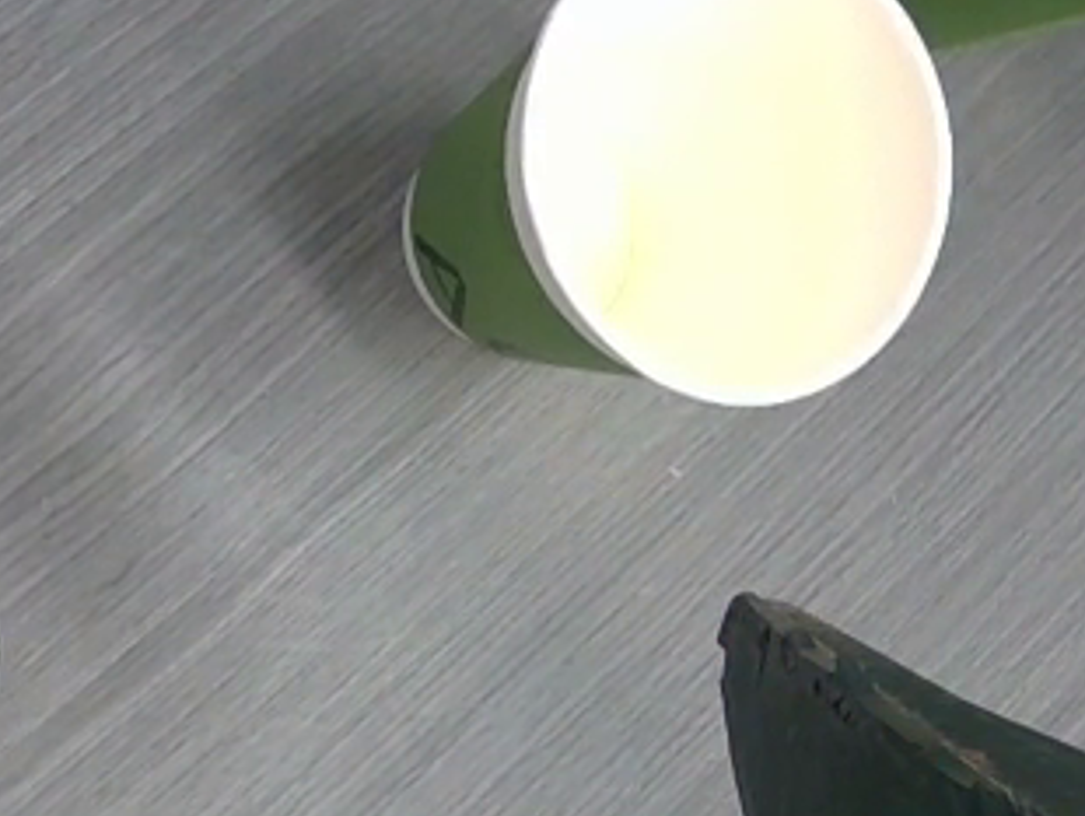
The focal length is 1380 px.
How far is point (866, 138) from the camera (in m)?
0.27
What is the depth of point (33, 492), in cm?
31.7
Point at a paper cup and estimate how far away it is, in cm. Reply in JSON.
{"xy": [694, 197], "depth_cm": 31.4}
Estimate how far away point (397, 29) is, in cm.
34.1
